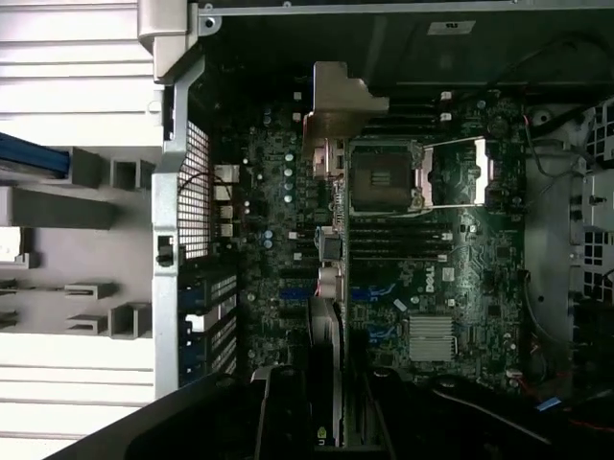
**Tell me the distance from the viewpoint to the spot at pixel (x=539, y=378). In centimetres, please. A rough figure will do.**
37 cm

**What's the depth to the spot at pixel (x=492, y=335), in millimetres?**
373 mm

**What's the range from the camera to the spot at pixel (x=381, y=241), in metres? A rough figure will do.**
0.38 m

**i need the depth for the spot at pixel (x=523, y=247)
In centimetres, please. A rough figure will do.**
37 cm

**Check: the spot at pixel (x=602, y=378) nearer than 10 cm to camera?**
no

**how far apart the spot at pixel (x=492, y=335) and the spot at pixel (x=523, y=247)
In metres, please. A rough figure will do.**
0.09 m

